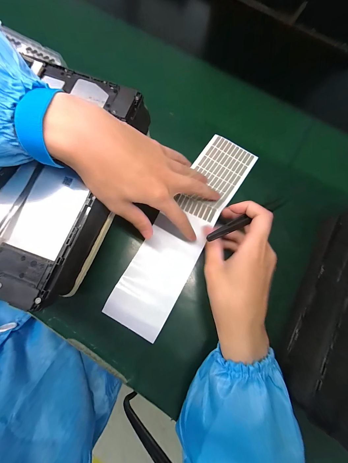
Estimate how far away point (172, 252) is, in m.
0.27
